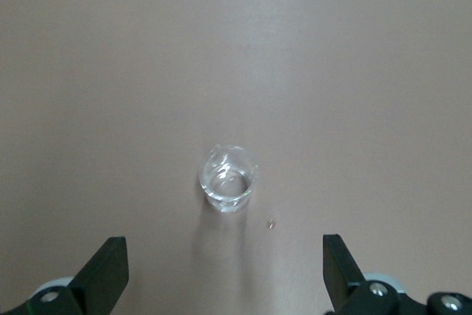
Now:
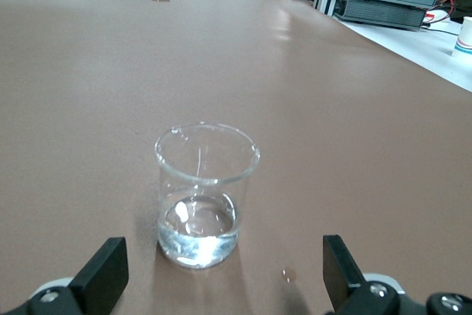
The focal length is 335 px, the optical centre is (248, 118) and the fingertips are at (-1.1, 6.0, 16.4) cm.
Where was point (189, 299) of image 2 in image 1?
[214, 228]
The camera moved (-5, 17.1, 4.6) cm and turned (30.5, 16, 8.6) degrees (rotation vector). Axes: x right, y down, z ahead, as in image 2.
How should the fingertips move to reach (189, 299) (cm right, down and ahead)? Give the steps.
Same point in image 1: (214, 228)
Lens distortion: small
Without the rotation = (214, 228) rotated by (-30.5, -16, -8.6) degrees = (117, 542)
Disparity in y = 542 − 299 = 243 px
Pixels from centre = 542 − 118 = 424 px
Depth = (focal length × move down − pixels from centre × move ahead) ÷ disparity = (335 × 17.1 − 424 × 4.6) ÷ 243 = (5728.5 − 1950.4) ÷ 243 = 3778.1 ÷ 243 = 15.5 cm
Right of the camera = (x − centre x) × depth ÷ focal length = (189 − 248) × 15.5 ÷ 335 = -2.7 cm
Down from the camera = (y − centre y) × depth ÷ focal length = (299 − 118) × 15.5 ÷ 335 = 8.4 cm
From the fingertips = (right, down, depth) − fingertips = (-2.7, 8.4, 15.5) − (-1.1, 6.0, 16.4) = (-1.6, 2.4, -0.9) cm
Between the fingers? no
